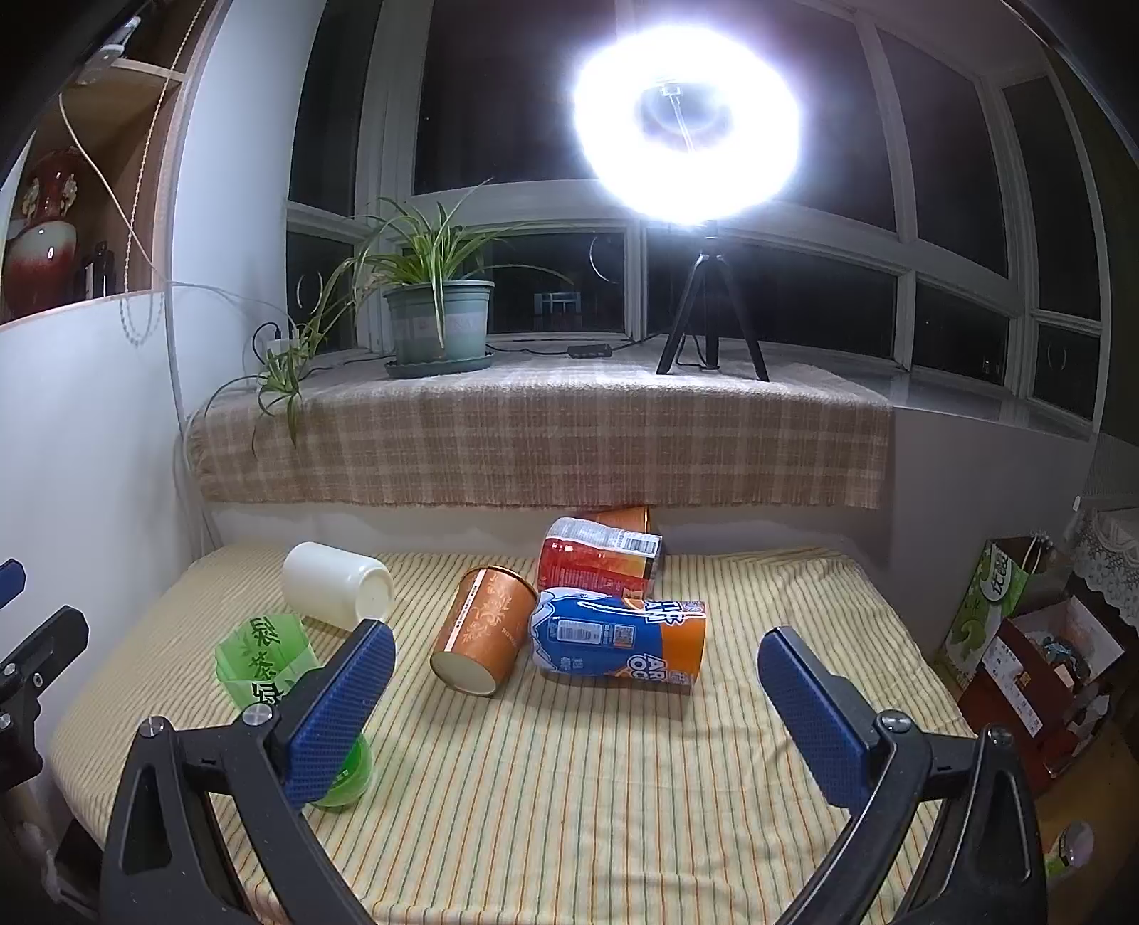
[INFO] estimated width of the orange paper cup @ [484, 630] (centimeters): 5.9
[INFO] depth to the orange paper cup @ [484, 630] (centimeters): 29.9
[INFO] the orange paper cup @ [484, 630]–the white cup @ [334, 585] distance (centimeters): 14.9
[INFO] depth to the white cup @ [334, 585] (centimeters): 33.4
